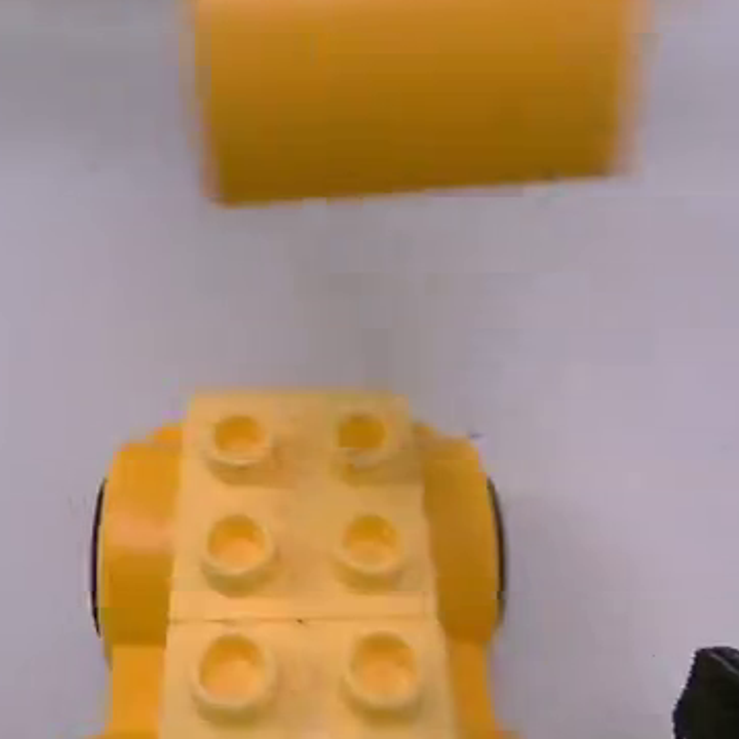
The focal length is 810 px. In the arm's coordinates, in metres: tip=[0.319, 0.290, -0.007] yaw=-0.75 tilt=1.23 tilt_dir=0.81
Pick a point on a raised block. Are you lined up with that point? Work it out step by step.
Raised block: pixel (415, 46)
Going straight down, the gripper lands at: (301, 698)
Error right in the picture ≈ 0.006 m
Error up in the picture ≈ 0.020 m
Picture right, in the arm's axes = (cos(yaw), sin(yaw)) = (cos(-0.75), sin(-0.75)) = (0.732, -0.682)
Picture up, in the arm's axes = (-sin(yaw), cos(yaw)) = (0.682, 0.732)
Move = error right · picture right + error up · picture up = 0.006 · (0.732, -0.682) + 0.020 · (0.682, 0.732) = (0.018, 0.011) m
Goal = tip + move = (0.319, 0.290) + (0.018, 0.011) = (0.337, 0.301) m
Length of the move = √(0.018² + 0.011²) = 0.021 m
Lined up (within 0.02 m)? 0.021 ≥ 0.02, so no
